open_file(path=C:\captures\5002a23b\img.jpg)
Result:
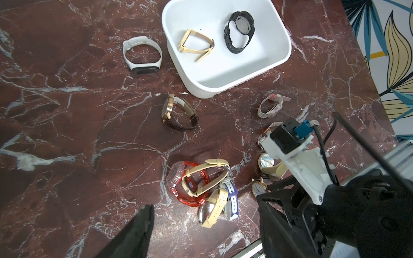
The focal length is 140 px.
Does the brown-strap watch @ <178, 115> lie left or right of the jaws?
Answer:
left
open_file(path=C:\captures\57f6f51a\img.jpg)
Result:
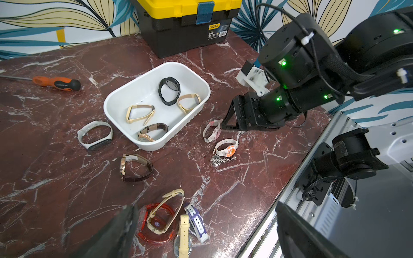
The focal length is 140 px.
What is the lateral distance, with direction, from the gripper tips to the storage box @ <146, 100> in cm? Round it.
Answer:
17 left
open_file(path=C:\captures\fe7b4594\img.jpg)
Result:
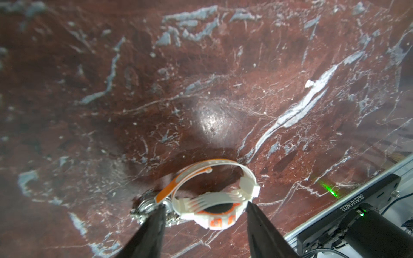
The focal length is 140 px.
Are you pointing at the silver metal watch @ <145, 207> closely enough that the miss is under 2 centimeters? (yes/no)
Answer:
no
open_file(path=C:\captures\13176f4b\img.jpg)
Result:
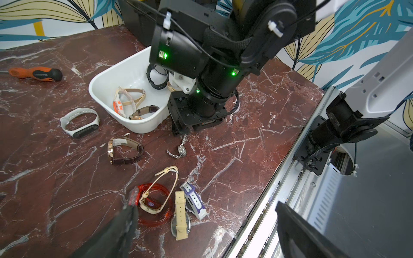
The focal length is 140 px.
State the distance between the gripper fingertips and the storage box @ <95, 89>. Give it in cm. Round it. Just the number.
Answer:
35
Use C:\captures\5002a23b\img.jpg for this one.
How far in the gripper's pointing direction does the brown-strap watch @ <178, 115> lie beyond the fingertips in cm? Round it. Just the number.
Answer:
19
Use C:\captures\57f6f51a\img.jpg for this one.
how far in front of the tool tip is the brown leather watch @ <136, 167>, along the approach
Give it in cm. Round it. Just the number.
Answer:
19
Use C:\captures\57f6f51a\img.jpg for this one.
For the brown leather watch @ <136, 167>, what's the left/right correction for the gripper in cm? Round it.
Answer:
16 left
